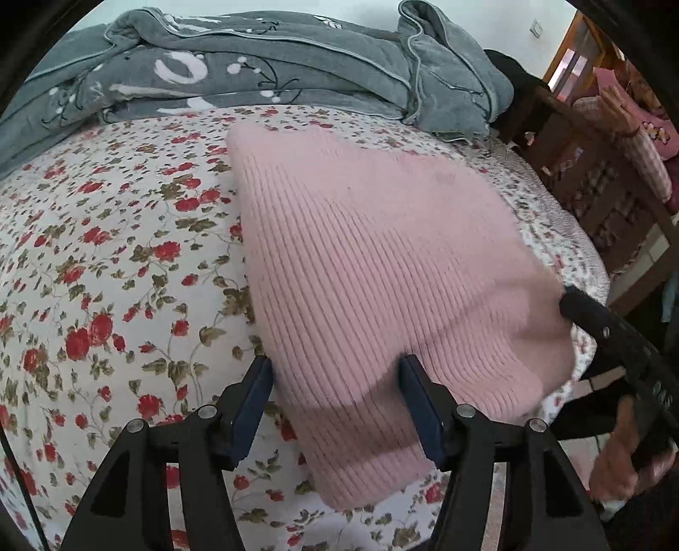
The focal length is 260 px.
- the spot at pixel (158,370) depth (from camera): 10.8 cm
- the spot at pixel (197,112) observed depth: 30.3 cm
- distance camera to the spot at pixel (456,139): 49.7 cm
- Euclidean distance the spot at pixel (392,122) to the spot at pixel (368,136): 14.9 cm
